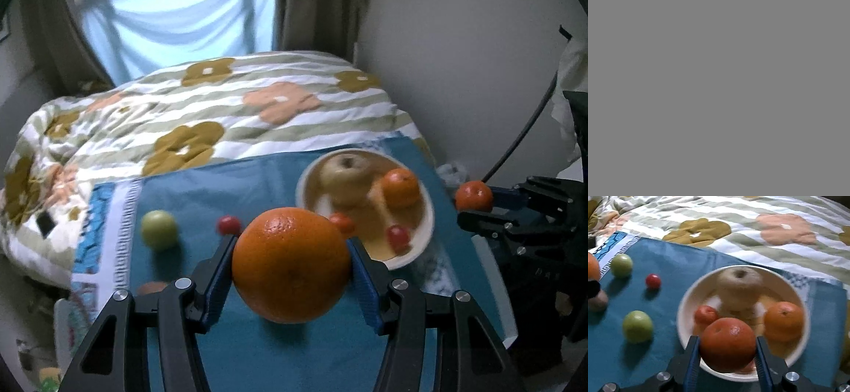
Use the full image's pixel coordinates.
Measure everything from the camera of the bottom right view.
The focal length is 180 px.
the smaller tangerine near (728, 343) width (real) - 3.3 cm
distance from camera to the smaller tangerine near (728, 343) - 10.0 cm
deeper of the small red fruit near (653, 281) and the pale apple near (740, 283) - the small red fruit
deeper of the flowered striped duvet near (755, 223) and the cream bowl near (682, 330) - the flowered striped duvet
